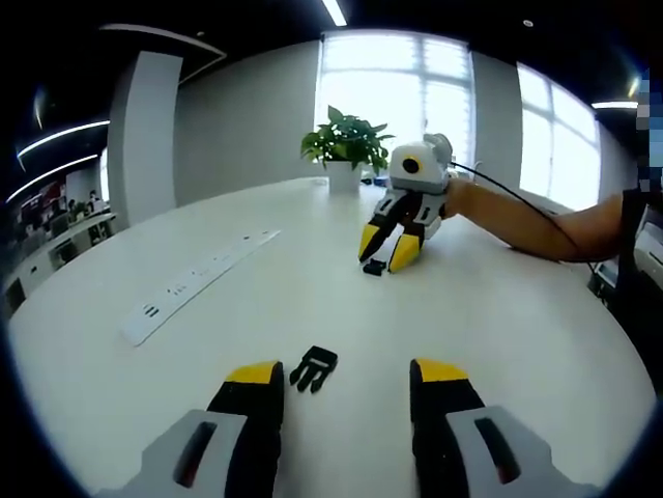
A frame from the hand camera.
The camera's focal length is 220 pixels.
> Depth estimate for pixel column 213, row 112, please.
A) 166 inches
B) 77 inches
B)
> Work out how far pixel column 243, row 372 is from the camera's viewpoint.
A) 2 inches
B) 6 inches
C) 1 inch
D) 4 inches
D)
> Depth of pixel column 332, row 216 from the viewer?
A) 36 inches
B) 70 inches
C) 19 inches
C)
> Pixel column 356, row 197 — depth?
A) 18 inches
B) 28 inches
B)
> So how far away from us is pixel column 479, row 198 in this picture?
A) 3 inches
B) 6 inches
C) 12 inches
C)
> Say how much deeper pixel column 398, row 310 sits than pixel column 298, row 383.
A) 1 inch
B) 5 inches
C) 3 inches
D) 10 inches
C)
